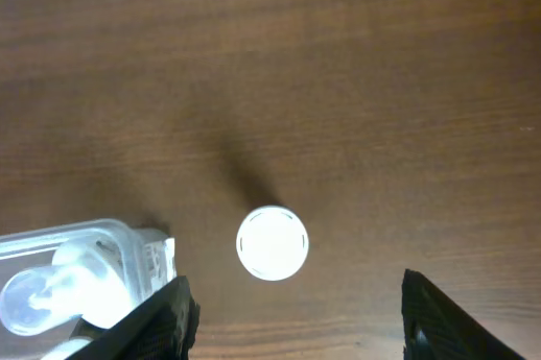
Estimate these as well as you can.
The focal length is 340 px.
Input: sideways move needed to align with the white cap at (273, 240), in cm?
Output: 0.5 cm to the left.
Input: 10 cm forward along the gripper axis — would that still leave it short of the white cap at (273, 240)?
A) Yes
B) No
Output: B
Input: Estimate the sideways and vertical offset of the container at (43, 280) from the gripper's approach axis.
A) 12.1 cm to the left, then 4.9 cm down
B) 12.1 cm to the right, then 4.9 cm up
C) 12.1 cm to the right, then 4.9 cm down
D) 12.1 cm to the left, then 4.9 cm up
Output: A
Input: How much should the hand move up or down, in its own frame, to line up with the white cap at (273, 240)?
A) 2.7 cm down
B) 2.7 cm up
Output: A
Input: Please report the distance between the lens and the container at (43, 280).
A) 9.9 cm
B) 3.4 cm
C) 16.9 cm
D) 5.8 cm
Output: C
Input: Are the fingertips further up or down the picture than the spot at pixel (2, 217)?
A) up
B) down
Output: B
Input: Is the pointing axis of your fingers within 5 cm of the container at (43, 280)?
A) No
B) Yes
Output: A
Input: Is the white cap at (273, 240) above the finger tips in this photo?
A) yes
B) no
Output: A
